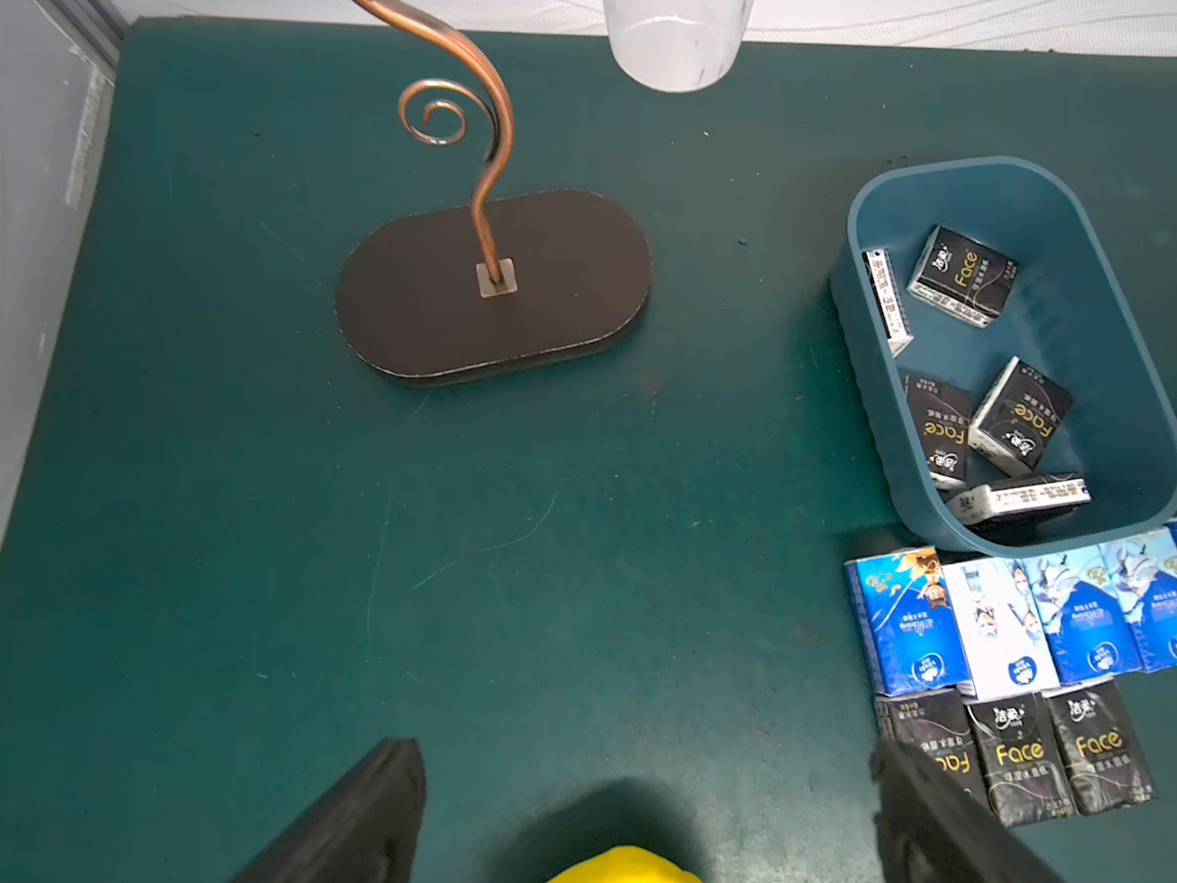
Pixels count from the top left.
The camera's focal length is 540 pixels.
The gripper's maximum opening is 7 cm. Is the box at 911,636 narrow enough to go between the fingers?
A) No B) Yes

B

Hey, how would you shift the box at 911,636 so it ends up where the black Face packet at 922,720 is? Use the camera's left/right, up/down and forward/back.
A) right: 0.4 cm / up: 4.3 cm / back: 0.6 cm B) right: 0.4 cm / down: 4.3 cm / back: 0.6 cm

B

